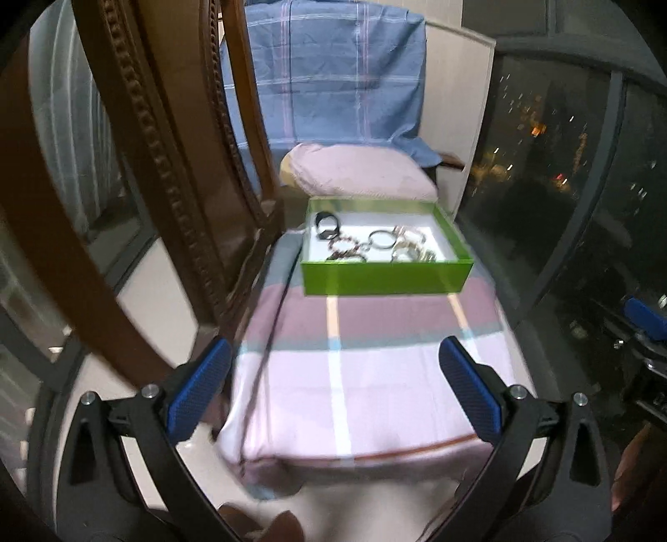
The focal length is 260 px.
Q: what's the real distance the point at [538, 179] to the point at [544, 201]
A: approximately 9.2 cm
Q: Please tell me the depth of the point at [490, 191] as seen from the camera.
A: approximately 107.3 cm
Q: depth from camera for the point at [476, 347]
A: approximately 33.0 cm
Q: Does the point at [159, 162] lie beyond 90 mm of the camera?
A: yes
